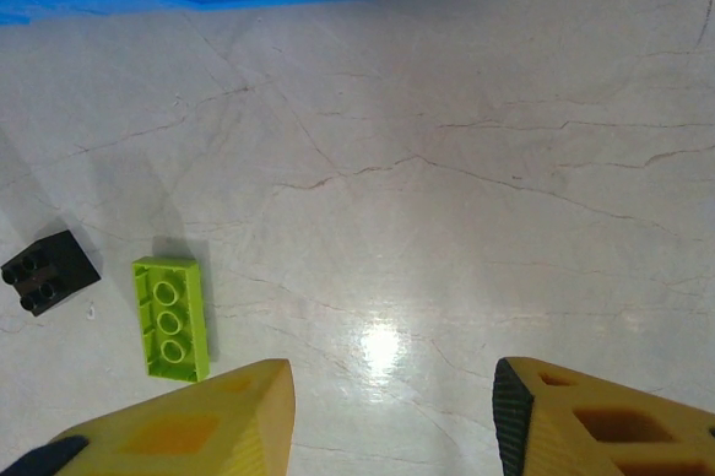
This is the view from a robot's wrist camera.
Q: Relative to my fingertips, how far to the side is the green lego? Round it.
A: left 11 cm
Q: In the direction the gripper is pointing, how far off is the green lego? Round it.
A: 13 cm
